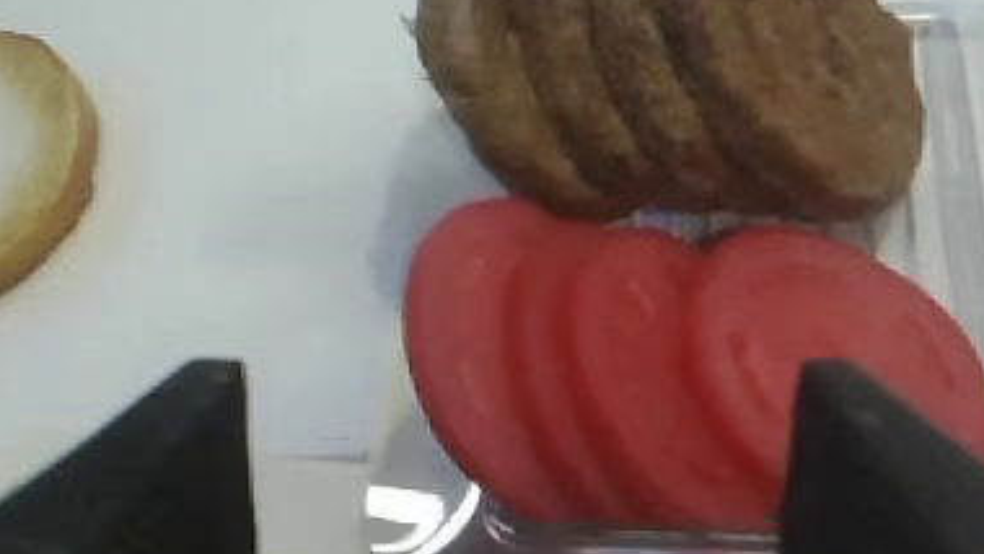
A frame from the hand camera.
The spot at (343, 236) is 0.00 meters above the work surface.
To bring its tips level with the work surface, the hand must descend 0.20 meters.
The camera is 0.32 meters above the work surface.
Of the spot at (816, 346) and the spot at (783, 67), the spot at (783, 67) is higher.
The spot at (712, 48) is 0.07 meters above the work surface.
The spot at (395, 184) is 0.00 meters above the work surface.
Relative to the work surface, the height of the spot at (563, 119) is 0.06 meters.
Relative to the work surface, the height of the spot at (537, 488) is 0.05 meters.
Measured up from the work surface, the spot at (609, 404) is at 0.06 meters.
